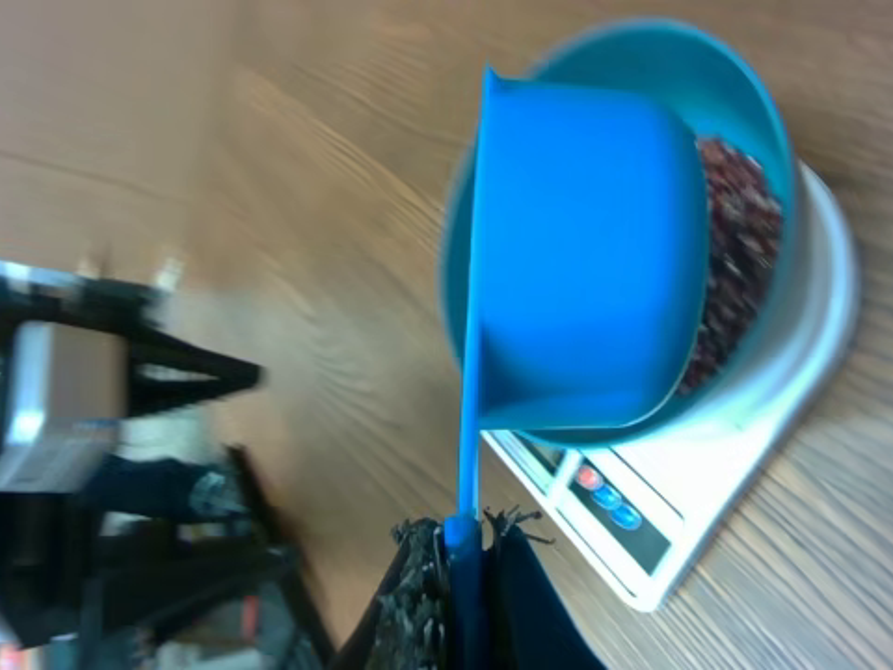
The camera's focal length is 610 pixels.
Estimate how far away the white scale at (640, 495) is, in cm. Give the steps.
Actual span ≈ 19.2 cm
Opposite edges: (562, 527), (857, 279)
Span in pixels = √((857 − 562)² + (527 − 279)²) = 385 px
Distance from the camera = focal length × actual span / span in pixels = 610 × 19.2 / 385 = 30.4 cm
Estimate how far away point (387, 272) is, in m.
0.518
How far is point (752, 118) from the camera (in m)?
0.225
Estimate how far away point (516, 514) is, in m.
0.383
